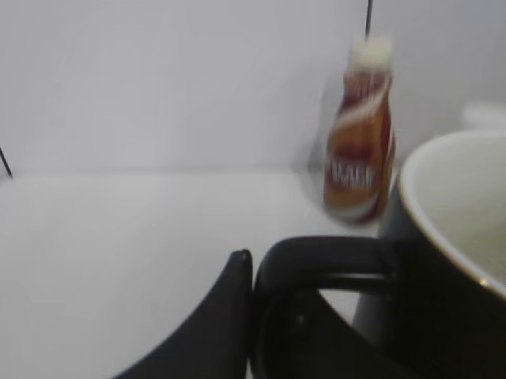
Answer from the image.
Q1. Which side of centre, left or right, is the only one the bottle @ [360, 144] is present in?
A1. Right

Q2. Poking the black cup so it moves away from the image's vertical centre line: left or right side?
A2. Left

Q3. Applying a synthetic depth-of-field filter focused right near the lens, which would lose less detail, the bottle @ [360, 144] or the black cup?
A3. The black cup

